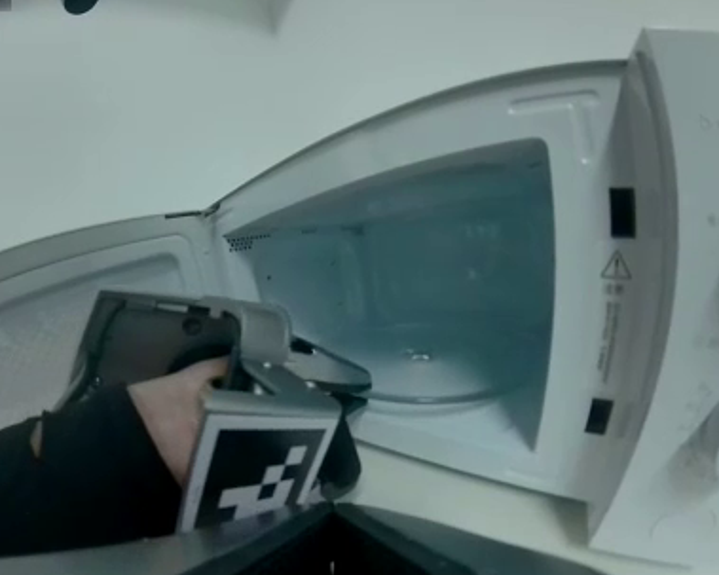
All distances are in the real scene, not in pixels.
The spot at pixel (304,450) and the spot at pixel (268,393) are twenty-five millimetres apart.
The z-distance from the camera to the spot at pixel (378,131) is one hundred sixty-five millimetres.
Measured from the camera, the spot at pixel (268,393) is ninety-four millimetres away.
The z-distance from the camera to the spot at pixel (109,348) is one hundred eighteen millimetres.
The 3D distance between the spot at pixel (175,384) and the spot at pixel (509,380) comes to two hundred sixty-six millimetres.
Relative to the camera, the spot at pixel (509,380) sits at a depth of two hundred forty-four millimetres.
